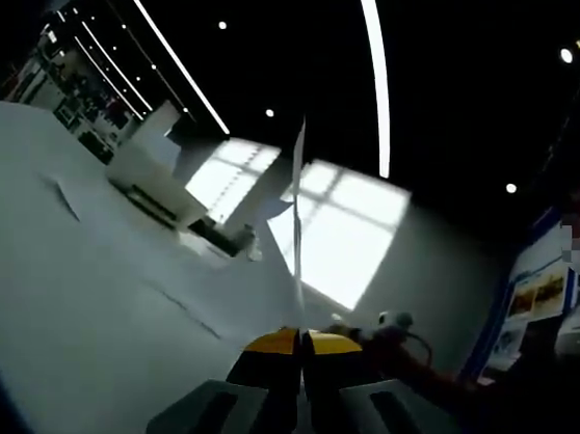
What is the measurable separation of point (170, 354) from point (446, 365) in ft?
8.397

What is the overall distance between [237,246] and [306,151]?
215.2cm

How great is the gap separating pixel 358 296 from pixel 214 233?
1.927 meters

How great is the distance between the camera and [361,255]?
2.529 meters

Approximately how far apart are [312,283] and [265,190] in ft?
5.680

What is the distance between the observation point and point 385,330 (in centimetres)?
40.1

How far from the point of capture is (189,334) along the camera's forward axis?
176 mm

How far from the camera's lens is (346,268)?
2.509 metres

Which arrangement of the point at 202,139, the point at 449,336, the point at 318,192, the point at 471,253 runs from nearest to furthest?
the point at 449,336 < the point at 471,253 < the point at 318,192 < the point at 202,139

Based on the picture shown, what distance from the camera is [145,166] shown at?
1.941 feet

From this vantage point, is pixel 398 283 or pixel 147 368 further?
pixel 398 283

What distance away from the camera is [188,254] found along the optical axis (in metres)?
0.544

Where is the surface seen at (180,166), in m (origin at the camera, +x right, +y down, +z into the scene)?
(-2.761, -1.295, 4.943)

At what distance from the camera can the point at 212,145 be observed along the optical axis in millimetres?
4919

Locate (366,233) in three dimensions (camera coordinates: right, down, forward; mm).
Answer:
(970, 198, 2666)

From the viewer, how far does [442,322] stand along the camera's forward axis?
1728 millimetres

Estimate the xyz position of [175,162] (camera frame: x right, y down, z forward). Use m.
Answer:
(-0.576, -0.279, 0.971)

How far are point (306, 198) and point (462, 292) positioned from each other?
2488 mm

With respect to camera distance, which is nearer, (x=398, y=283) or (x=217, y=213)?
(x=398, y=283)

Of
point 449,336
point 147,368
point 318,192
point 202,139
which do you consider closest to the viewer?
point 147,368

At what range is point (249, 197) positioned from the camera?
11.731 ft

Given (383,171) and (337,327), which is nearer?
(337,327)

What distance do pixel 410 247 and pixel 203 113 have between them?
5197 mm
